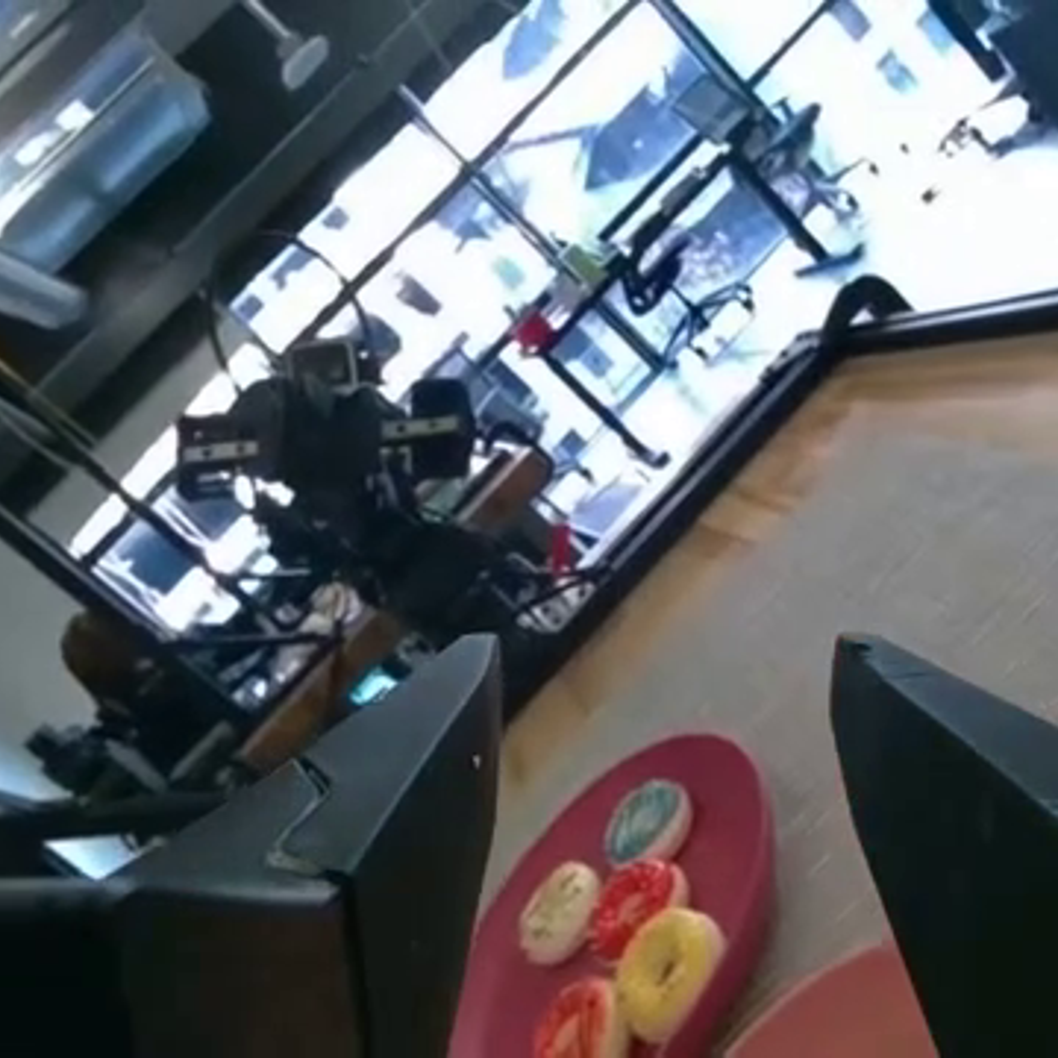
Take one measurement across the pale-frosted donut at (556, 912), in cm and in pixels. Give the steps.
True span ≈ 4.8 cm
Opposite edges: (539, 961), (575, 862)
Span in pixels = √((575 − 539)² + (961 − 862)²) = 105 px
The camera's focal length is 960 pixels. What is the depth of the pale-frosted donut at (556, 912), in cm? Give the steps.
Distance from the camera = focal length × true span / span in pixels = 960 × 4.8 / 105 = 43.9 cm
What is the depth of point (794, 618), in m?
0.533
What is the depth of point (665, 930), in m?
0.376
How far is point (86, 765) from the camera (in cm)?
192.9
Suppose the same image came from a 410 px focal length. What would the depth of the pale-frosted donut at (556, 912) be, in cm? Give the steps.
Distance from the camera = focal length × true span / span in pixels = 410 × 4.8 / 105 = 18.7 cm
